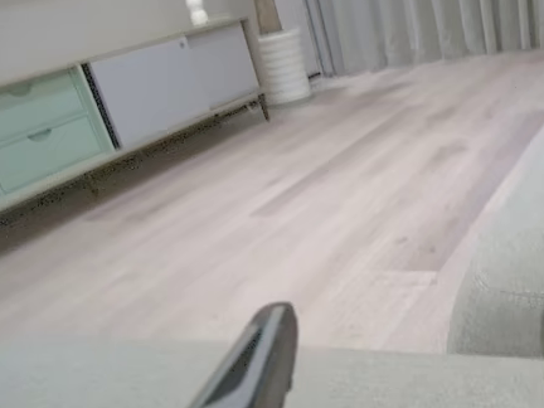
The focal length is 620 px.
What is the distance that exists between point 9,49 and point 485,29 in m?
2.359

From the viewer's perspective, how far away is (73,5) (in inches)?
110.84

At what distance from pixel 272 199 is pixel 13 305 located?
0.752 meters

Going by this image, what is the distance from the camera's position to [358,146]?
230.1 cm

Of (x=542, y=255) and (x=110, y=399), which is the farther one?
(x=542, y=255)

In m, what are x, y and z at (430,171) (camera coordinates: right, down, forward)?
(0.470, -0.100, 1.835)

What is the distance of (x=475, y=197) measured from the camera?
5.063 ft

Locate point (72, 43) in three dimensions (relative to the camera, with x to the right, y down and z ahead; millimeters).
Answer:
(-779, -637, 2805)

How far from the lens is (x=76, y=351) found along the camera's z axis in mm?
489

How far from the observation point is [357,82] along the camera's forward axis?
11.920 ft

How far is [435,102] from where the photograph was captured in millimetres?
2669

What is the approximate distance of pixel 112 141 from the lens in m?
2.486

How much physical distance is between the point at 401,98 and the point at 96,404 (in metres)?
2.725

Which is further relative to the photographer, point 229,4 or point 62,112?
point 229,4

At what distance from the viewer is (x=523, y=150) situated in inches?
70.09

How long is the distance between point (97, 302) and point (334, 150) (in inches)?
42.61

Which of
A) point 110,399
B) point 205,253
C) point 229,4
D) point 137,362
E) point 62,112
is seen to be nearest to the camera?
point 110,399

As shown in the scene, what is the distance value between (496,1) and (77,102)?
227.5cm

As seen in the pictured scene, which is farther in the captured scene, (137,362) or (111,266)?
(111,266)

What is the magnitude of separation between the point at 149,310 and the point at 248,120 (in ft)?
6.354

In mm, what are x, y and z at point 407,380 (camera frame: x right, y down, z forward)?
(72, 96, 325)

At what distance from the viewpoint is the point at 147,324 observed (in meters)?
1.411

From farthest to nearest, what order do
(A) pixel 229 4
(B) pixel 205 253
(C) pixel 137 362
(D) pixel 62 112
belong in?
(A) pixel 229 4
(D) pixel 62 112
(B) pixel 205 253
(C) pixel 137 362
